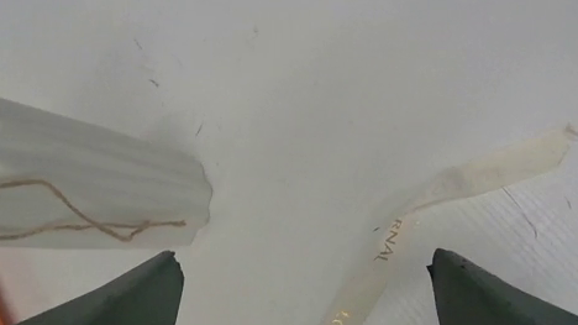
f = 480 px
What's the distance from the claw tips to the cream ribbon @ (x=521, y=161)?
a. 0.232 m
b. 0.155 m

a

